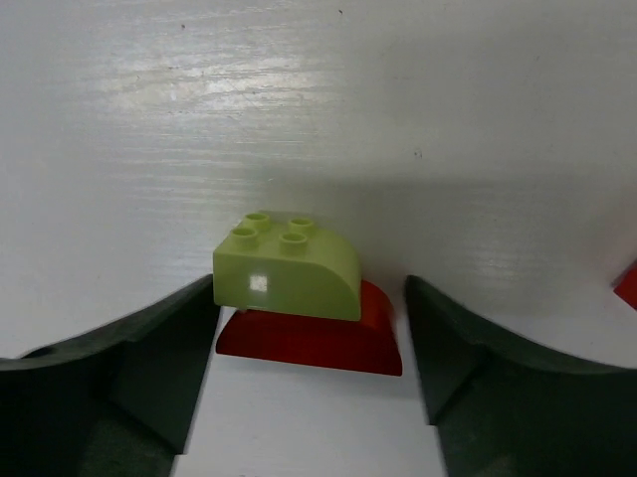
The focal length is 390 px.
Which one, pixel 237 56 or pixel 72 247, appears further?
pixel 72 247

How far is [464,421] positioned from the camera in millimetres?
86

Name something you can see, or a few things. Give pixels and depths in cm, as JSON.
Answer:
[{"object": "red brick", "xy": [309, 342], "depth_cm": 12.6}, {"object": "lime brick", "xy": [286, 263], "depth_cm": 11.5}]

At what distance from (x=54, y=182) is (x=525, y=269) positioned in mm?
181

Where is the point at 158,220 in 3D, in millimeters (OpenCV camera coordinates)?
(-65, -6, 150)

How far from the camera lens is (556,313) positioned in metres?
0.148

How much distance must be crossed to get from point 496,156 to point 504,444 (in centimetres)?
9.2

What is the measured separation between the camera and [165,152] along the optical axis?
141mm

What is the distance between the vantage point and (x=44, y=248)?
16.0 centimetres

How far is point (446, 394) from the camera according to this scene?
9.9 cm

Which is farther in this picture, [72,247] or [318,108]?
[72,247]

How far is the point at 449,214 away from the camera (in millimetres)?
139

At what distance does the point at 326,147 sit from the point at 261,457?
0.503 feet

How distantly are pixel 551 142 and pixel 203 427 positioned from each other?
191 millimetres

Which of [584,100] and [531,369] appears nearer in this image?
[531,369]

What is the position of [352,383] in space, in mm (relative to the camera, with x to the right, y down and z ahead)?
(11, 64, 169)

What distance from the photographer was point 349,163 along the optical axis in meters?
0.136

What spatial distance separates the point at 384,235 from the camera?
0.472 feet
